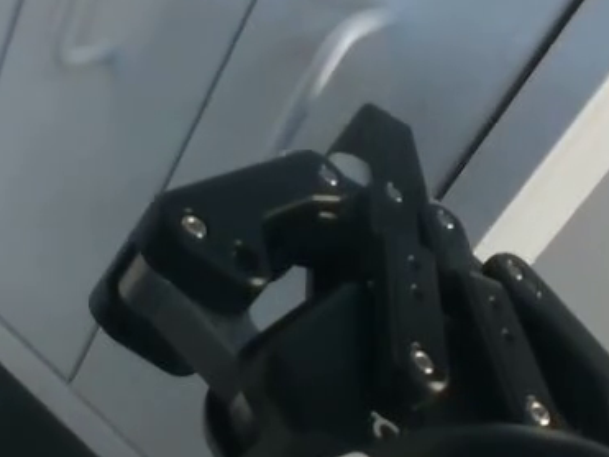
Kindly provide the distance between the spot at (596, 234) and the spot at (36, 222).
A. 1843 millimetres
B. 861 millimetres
B.
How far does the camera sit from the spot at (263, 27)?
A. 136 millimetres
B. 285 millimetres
B.
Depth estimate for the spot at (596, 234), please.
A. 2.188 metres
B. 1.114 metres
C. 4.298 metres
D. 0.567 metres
B.
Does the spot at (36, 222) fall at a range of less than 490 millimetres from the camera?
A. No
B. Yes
B.
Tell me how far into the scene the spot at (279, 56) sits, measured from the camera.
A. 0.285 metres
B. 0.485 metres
A.
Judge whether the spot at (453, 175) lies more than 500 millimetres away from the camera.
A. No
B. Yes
A.
